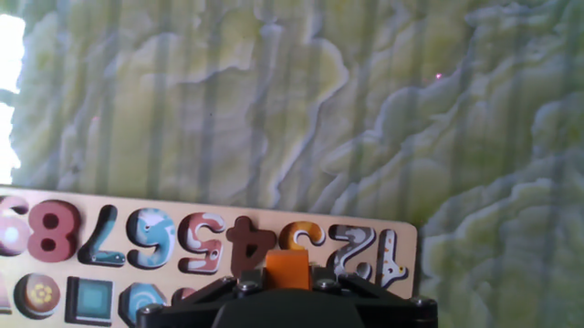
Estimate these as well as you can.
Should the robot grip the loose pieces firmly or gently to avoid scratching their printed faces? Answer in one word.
Gently

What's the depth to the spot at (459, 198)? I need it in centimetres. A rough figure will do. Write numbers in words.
Thirty-three centimetres.

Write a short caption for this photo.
Gripper over a number puzzle

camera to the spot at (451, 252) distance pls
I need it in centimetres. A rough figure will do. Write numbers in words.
Thirty-three centimetres.

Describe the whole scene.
A wooden puzzle board with colourful number and shape pieces lies on a greenish, marble-patterned surface. A dark gripper reaches in from the bottom edge, with something orange at its tip. Bright light shows at the left edge.

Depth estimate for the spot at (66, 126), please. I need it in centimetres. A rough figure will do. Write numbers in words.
Thirty-three centimetres.

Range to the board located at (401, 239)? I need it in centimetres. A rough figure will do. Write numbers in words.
Thirty-two centimetres.

